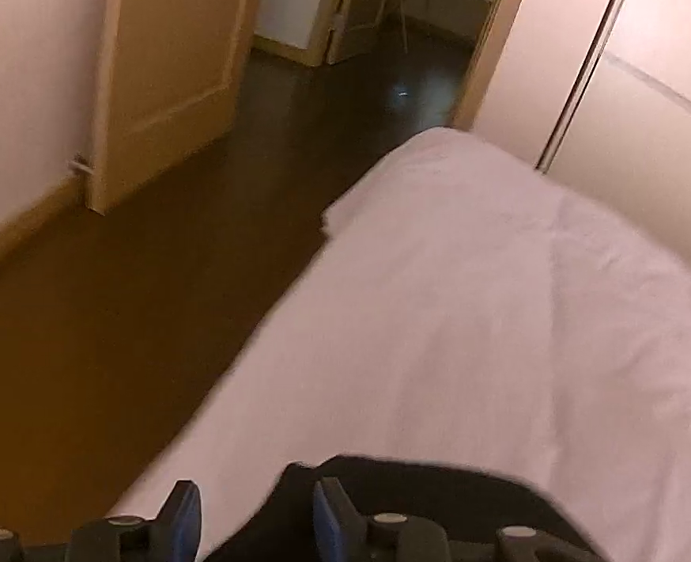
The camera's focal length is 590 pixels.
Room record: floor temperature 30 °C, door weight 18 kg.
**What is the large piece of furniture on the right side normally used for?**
It is normally used for sleeping or resting.

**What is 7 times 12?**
84

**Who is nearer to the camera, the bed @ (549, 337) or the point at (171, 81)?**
the bed @ (549, 337)

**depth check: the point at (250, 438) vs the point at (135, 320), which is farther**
the point at (135, 320)

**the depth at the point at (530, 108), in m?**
1.83 meters

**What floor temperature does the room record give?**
30 °C

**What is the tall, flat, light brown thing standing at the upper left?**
It is an open door.

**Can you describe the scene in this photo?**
The photo shows a dimly lit bedroom with a bed covered in a plain pale sheet and a dark brown floor beside it. An open doorway leads to another area at the back, and pale panels stand along the right side. Parts of a dark gripper show at the bottom edge.

